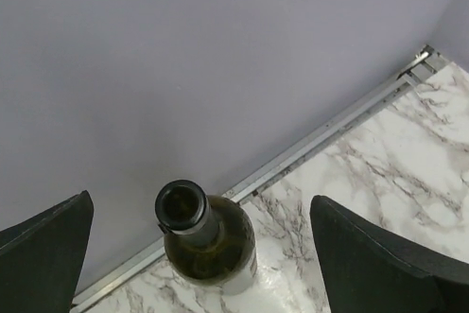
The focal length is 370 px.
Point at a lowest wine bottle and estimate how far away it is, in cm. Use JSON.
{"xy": [221, 252], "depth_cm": 27.5}
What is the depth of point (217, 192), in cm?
51.8
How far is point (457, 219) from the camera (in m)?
0.461
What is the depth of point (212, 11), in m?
0.253
